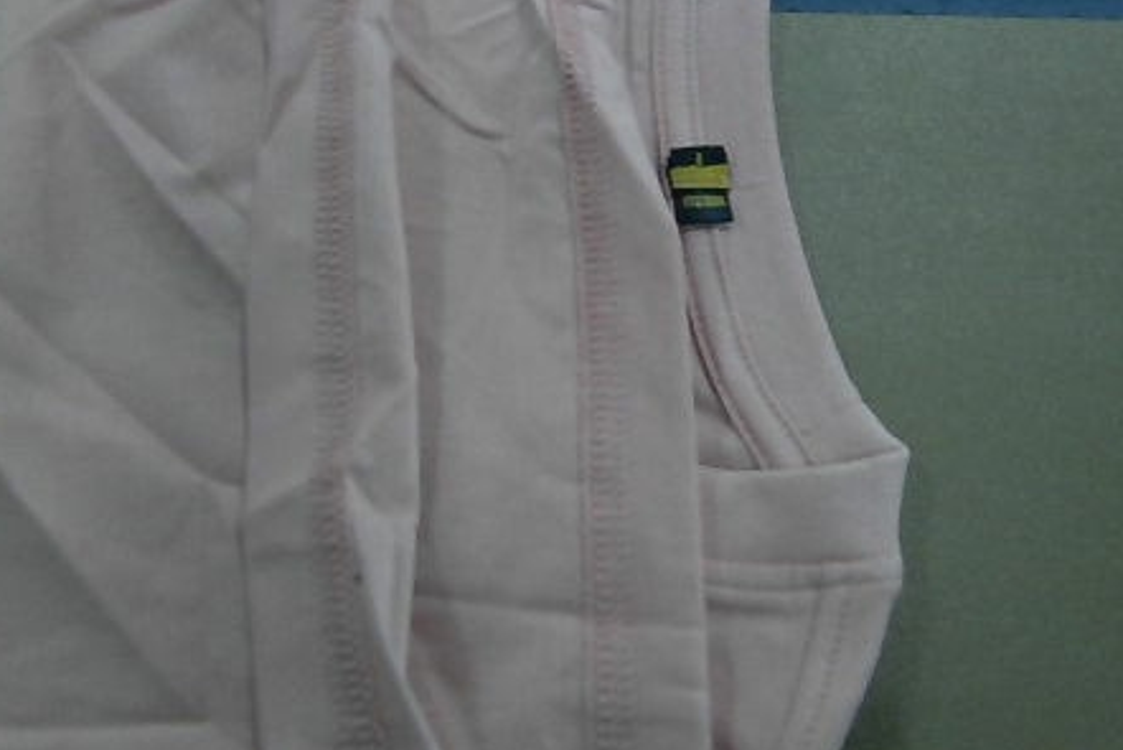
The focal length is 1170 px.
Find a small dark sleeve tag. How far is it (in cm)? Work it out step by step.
Location: (699, 171)
Edges: (696, 148), (702, 225)
Size in pixels = √((702 − 696)² + (225 − 148)²) = 77 px
Actual size ≈ 1.6 cm
Distance from the camera = focal length × actual size / size in pixels = 1170 × 1.6 / 77 = 24.3 cm
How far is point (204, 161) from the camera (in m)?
0.234
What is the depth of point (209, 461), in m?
0.211
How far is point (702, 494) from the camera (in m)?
0.210
